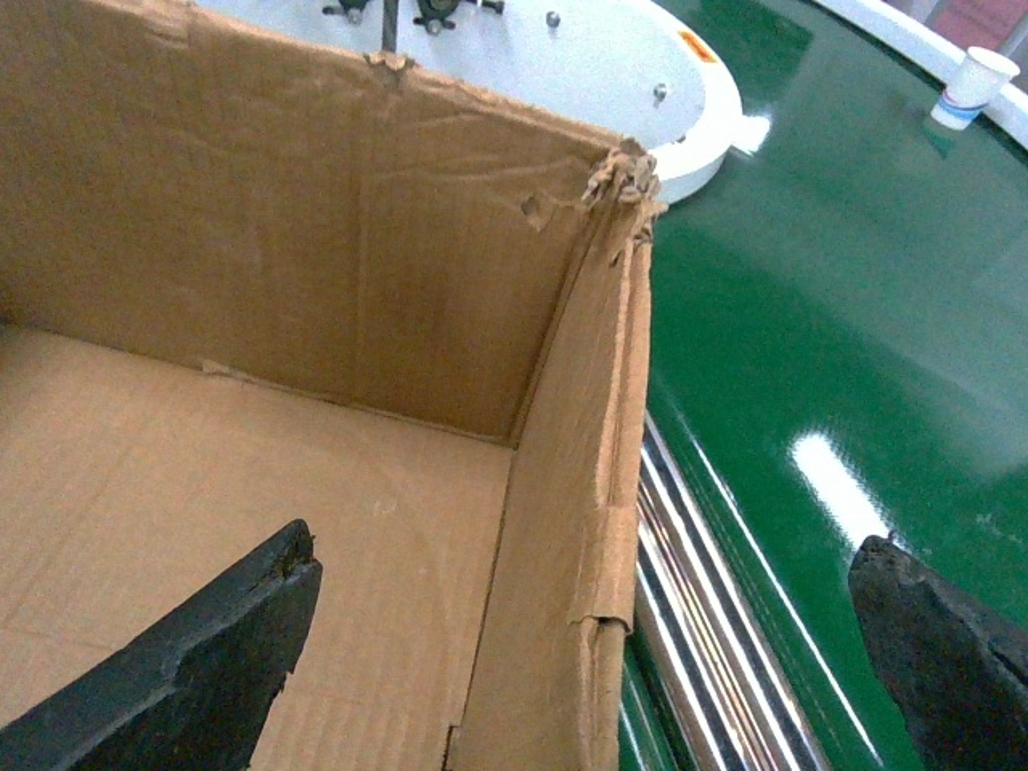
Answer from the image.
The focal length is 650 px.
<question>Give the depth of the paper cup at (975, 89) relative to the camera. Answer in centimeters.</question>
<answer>Approximately 89.9 centimeters</answer>
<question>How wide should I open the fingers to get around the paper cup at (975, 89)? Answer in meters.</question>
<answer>Approximately 0.061 meters</answer>
